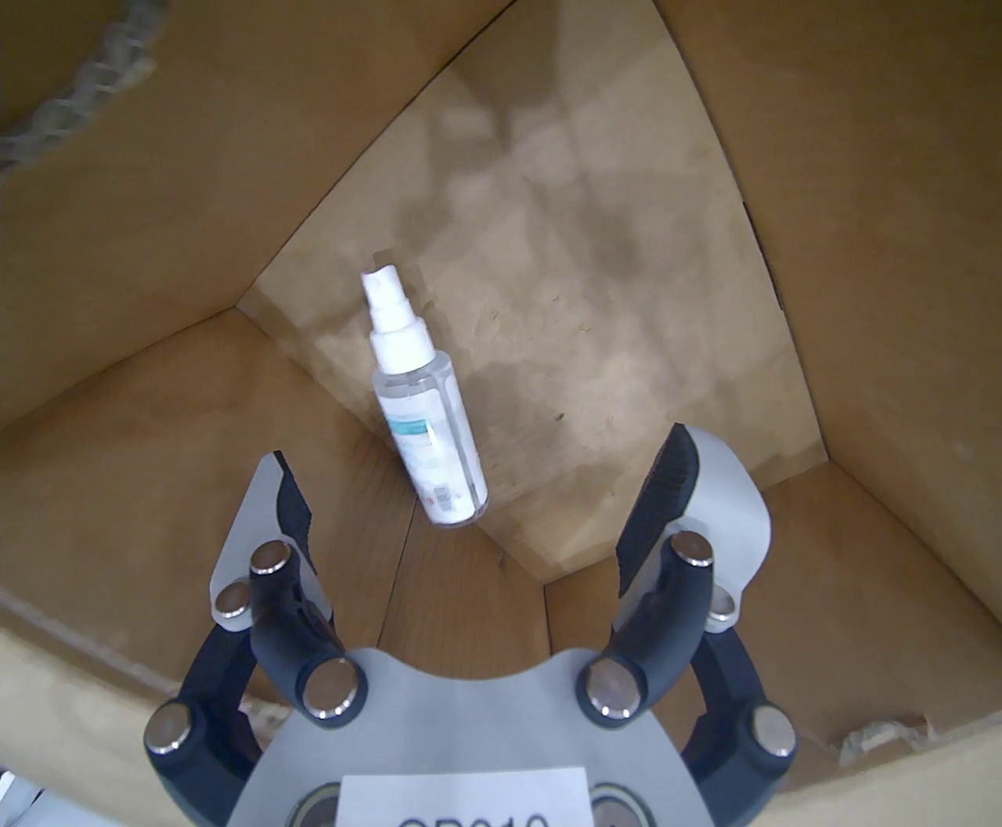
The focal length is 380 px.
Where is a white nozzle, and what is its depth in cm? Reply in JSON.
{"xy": [402, 343], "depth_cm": 17.3}
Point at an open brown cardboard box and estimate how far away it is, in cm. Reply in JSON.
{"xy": [157, 196], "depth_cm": 7.8}
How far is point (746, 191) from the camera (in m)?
0.15
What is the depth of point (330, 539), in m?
0.17
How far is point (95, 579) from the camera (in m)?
0.10
